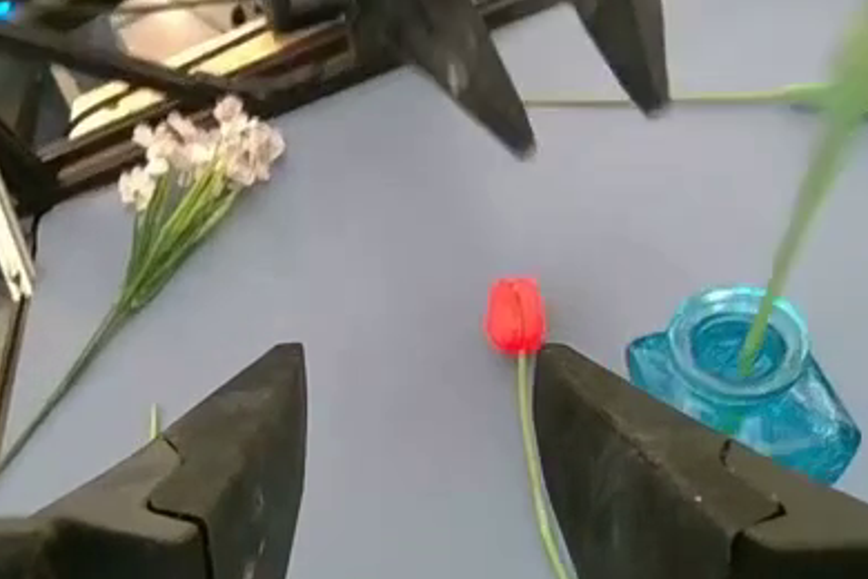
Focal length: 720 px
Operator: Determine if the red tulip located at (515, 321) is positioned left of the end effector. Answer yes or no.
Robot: no
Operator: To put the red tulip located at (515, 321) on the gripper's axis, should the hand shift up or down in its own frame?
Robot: down
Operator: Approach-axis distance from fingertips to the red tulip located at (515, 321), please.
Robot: 10.9 inches
